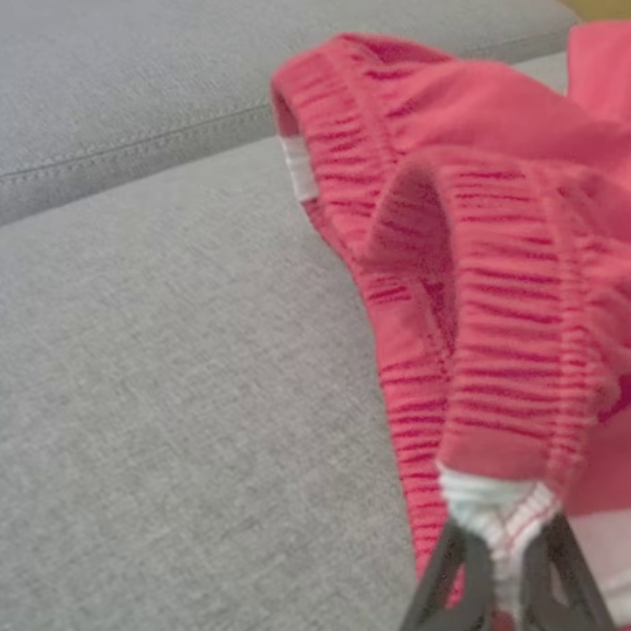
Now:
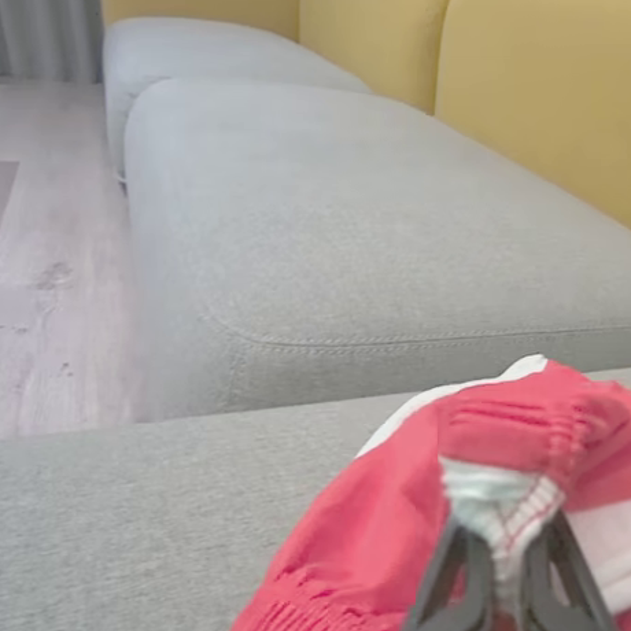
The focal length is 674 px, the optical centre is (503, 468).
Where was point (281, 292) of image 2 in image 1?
[5, 112]
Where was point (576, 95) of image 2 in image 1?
out of view
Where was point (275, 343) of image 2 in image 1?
[14, 173]
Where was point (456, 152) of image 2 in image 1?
out of view
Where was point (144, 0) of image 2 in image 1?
out of view
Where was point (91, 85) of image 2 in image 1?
out of view
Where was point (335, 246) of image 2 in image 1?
[62, 44]
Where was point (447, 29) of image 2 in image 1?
out of view
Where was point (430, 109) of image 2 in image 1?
out of view
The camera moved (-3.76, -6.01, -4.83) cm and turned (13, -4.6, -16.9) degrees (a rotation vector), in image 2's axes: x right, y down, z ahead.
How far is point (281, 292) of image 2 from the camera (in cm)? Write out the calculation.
In image 1: (5, 112)
Lens distortion: too large to triangulate
Estimated depth ≈ 51.4 cm
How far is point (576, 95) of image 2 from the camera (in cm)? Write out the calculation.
In image 1: out of view, so can't triangulate
Estimated depth ≈ 99.3 cm
